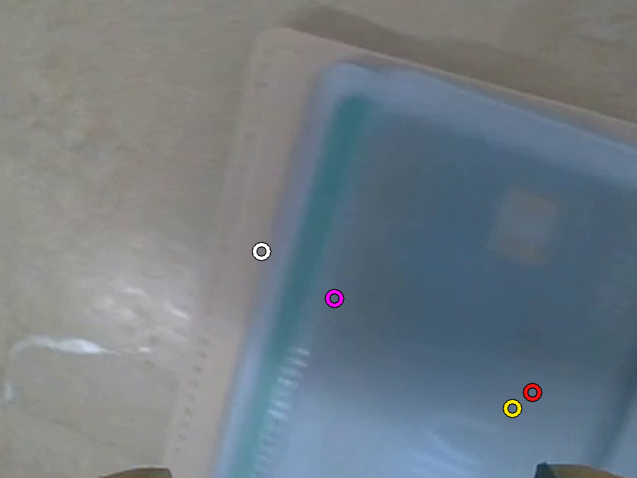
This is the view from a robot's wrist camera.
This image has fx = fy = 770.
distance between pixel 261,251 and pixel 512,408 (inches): 2
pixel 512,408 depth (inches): 5
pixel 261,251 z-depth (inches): 6
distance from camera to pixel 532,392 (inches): 5
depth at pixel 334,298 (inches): 5
